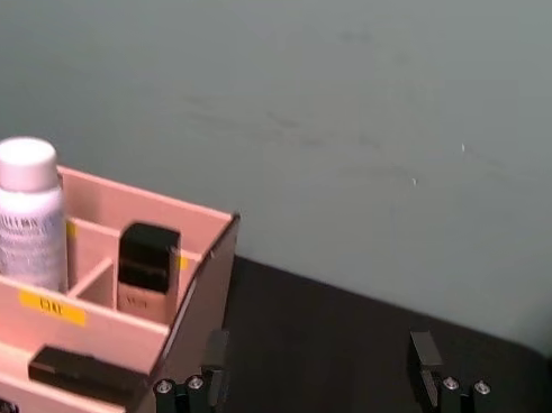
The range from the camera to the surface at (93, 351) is 317 mm.
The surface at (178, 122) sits 541 mm from the camera.
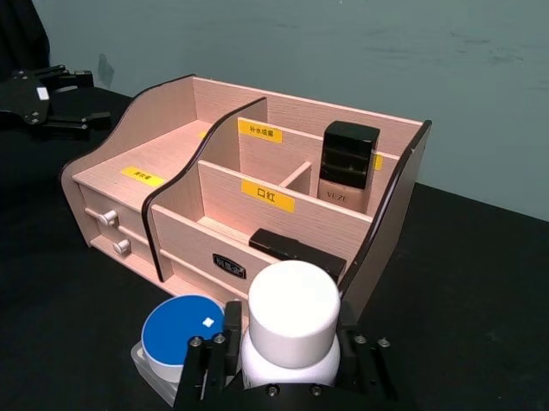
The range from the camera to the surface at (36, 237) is 372 mm.
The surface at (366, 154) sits 244 mm from the camera.
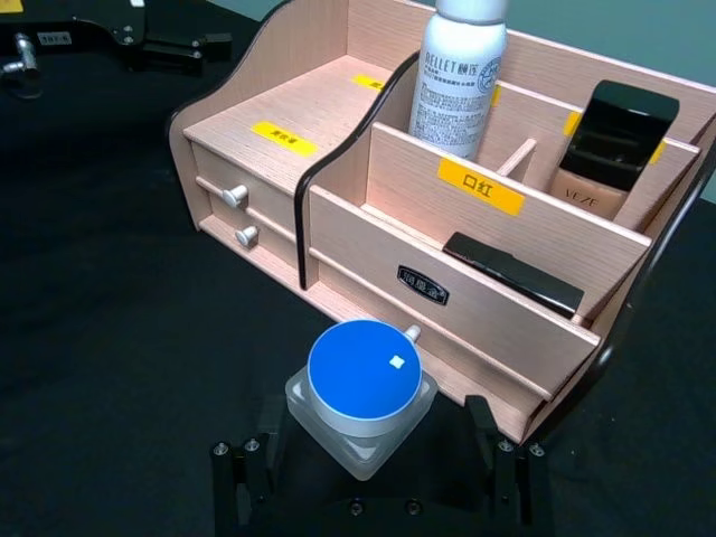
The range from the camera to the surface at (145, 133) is 434 mm.
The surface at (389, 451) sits 211 mm from the camera.
